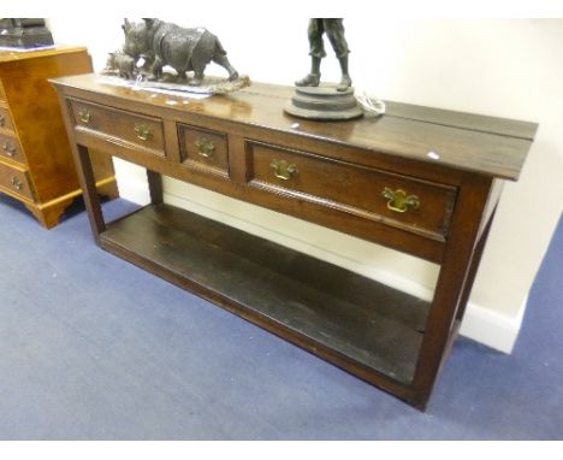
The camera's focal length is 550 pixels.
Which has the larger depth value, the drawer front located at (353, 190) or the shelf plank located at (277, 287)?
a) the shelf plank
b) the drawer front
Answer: a)
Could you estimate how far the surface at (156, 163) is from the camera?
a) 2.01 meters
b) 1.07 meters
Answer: a)
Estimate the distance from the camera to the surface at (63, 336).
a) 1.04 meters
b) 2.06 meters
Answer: b)
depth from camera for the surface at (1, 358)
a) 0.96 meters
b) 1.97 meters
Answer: b)
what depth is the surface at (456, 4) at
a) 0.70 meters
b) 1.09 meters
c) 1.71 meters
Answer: c)
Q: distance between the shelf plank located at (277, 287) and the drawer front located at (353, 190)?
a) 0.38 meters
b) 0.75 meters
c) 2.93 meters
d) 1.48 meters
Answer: b)
